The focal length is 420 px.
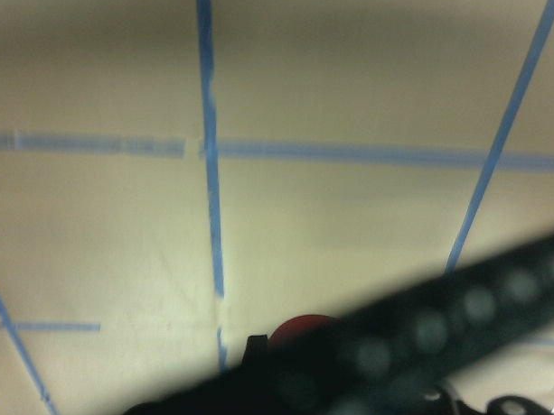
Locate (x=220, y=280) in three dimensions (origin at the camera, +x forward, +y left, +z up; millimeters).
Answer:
(455, 61, -79)

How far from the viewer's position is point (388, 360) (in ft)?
0.30

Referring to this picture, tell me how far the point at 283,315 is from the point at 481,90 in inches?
12.35

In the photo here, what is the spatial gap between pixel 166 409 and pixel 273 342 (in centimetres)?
3.1

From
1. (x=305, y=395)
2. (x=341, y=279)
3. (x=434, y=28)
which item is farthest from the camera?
(x=341, y=279)

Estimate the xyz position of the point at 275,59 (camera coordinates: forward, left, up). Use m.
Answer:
(0.315, 0.001, 0.111)

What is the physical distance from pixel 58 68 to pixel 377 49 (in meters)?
0.24

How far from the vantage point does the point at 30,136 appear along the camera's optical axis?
355mm

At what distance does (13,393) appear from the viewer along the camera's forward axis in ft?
1.94

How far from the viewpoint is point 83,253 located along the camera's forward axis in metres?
0.43

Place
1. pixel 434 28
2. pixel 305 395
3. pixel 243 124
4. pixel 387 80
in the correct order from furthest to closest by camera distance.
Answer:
pixel 243 124 → pixel 387 80 → pixel 434 28 → pixel 305 395

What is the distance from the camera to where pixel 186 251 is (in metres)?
0.43

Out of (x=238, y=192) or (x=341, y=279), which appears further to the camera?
(x=341, y=279)

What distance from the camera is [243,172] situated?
37.4 cm

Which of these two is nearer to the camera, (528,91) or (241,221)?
(528,91)

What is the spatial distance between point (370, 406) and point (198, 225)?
13.25 inches

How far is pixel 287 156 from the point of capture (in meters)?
0.36

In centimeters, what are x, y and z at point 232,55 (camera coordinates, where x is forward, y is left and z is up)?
(31.3, 3.3, 11.4)

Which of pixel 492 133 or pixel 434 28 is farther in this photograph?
pixel 492 133

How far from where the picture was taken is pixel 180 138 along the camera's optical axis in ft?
1.16

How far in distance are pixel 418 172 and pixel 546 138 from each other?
0.11 metres

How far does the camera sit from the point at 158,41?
308mm

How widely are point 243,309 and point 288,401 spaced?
1.337 ft
